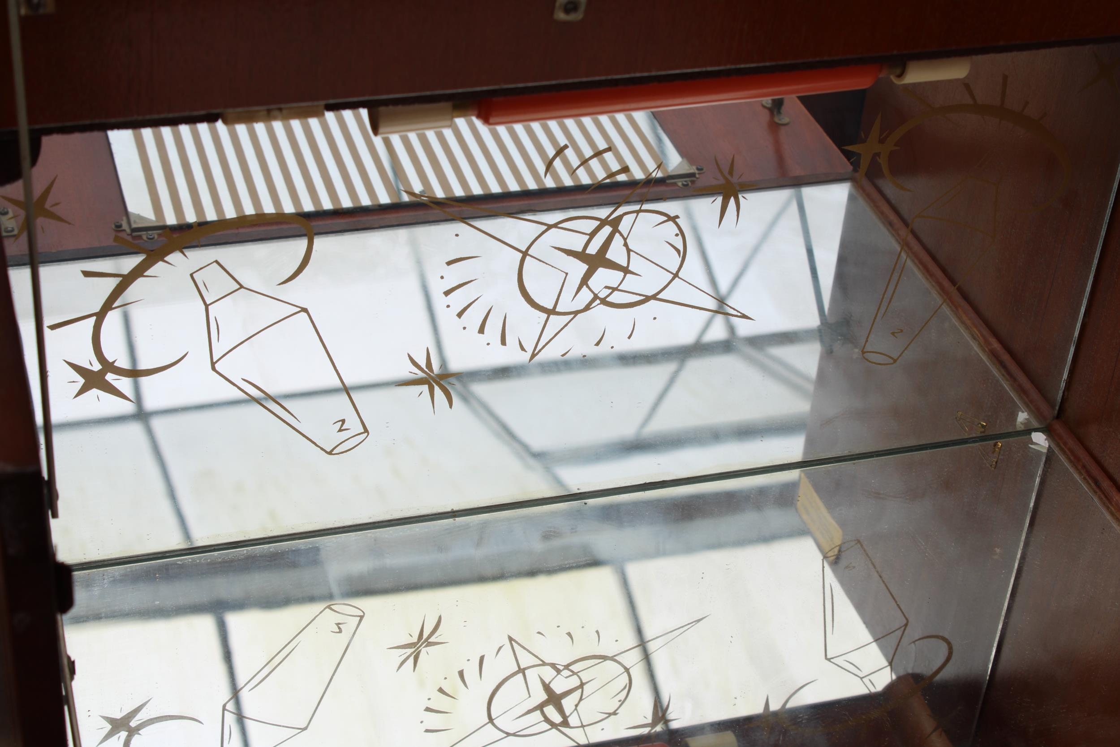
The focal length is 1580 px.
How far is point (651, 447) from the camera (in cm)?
149.6
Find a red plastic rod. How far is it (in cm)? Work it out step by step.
Location: (673, 94)
Endpoints: (478, 114), (881, 71)
Apparent span = sqrt((881 - 478)**2 + (114 - 71)**2) = 405 px
Physical span ~ 29.0 cm
Depth = focal length * physical span / apparent span = 1580 * 29.0 / 405 = 113.1 cm
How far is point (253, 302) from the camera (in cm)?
125.8
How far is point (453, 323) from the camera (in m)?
1.352
